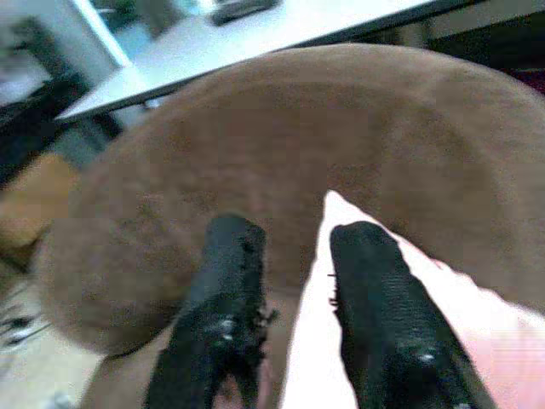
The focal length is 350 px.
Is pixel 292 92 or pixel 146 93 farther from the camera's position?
pixel 146 93

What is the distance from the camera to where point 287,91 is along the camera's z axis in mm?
462

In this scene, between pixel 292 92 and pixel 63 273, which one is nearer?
pixel 292 92

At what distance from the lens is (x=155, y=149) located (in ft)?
1.94

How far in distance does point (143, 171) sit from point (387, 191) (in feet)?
1.37

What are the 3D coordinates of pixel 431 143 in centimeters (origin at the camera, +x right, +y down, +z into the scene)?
(15.3, -5.6, 33.2)

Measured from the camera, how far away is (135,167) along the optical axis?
1.973ft

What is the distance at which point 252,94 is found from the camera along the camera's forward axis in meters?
0.50

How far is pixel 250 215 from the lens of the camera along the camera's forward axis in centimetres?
54.1

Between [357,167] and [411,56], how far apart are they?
14.0 centimetres

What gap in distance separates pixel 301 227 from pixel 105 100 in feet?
2.10

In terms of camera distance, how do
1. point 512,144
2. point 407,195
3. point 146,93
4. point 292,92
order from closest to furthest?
point 512,144 → point 407,195 → point 292,92 → point 146,93

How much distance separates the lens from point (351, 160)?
406 millimetres

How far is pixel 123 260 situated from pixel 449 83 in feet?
1.86

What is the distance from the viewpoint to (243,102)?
1.650 feet

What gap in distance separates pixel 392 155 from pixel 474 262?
13.2 centimetres

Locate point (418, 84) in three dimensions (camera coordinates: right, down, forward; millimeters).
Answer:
(153, -123, 362)

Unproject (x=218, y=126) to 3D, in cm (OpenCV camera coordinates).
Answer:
(-8.4, -11.5, 52.9)

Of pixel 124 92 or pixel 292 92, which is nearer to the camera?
pixel 292 92

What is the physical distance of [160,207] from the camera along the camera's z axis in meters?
0.60

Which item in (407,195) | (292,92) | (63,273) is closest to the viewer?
(407,195)

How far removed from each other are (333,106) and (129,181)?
1.250 ft

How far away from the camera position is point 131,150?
60.8cm
